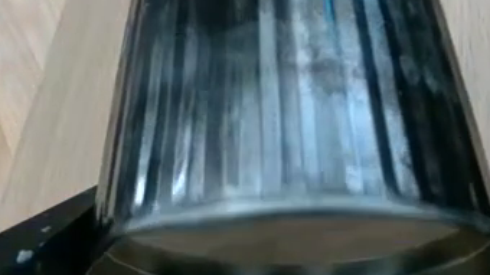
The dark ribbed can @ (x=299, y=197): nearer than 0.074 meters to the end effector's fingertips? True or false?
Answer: True.
